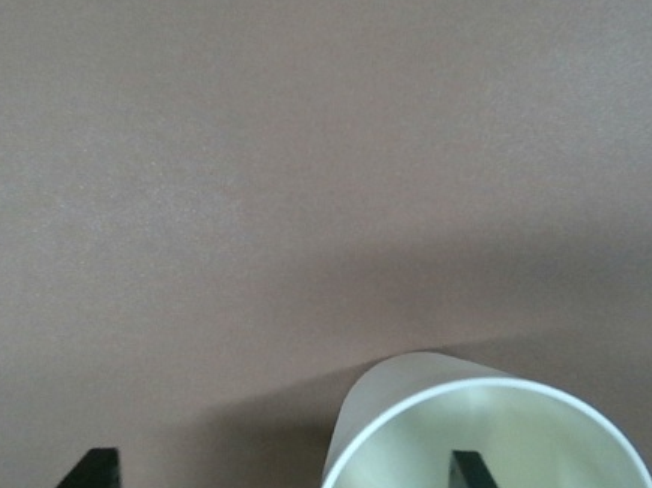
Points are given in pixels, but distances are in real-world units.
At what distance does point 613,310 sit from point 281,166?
128 millimetres

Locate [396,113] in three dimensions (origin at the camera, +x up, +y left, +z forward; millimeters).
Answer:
(45, -24, 204)

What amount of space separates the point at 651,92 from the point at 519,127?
48mm

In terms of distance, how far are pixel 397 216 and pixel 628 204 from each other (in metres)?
0.082

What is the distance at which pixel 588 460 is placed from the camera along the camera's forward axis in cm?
16.1

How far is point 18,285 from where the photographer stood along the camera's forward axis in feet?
0.661

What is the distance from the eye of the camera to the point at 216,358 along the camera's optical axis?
0.665ft

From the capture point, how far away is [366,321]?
0.667 feet

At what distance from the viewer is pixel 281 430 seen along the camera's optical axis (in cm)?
20.3

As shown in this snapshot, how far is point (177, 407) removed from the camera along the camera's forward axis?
0.202 m

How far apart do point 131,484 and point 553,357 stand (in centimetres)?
15.7

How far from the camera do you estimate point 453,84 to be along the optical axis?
20.4cm

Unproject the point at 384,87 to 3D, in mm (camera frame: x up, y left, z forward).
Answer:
(54, -20, 204)

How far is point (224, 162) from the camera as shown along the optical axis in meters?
0.203

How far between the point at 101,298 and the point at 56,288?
0.053 ft

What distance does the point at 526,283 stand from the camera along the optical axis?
8.05 inches

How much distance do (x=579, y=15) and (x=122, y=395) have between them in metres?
0.208

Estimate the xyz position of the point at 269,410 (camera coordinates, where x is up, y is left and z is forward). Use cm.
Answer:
(-5.9, 2.0, 20.3)
